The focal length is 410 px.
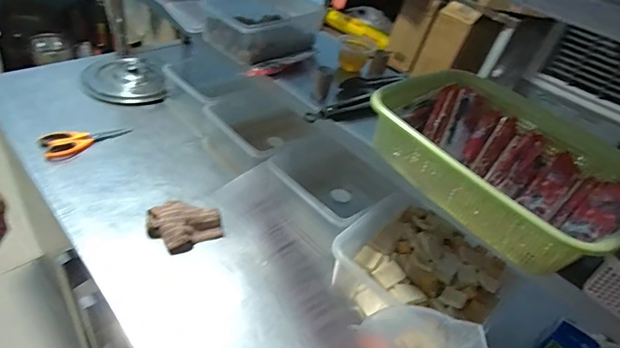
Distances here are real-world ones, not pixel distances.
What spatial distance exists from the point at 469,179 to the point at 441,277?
0.854ft

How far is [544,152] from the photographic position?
27.40 inches

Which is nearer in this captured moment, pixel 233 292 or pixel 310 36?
pixel 233 292

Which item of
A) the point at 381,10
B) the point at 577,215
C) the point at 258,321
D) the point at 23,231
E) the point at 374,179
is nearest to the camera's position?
the point at 577,215

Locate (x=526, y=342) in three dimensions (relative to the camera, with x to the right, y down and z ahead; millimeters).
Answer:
(421, 333, 861)

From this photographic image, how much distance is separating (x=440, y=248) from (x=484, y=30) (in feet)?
4.297

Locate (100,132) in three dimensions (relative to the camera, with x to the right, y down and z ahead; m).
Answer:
(-0.547, -0.109, 1.032)

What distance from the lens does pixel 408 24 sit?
6.629 ft

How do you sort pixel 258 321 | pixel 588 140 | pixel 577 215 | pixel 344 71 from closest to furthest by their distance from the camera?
1. pixel 577 215
2. pixel 258 321
3. pixel 344 71
4. pixel 588 140

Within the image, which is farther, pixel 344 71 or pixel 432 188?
pixel 344 71

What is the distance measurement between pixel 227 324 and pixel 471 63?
1.647 m

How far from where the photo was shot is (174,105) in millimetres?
1178

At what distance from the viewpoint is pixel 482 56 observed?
188.9 centimetres

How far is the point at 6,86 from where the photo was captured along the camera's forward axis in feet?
3.688

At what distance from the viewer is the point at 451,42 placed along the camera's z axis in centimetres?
193.5

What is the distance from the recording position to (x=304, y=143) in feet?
3.492

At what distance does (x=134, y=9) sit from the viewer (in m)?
1.319

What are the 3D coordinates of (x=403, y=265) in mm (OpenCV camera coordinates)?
(174, 175, 812)

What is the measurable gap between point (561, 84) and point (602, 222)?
5.404 ft

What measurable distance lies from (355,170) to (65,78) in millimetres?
895

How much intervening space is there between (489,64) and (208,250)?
158.7cm

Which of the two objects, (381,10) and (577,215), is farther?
(381,10)

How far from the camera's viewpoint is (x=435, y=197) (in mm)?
651
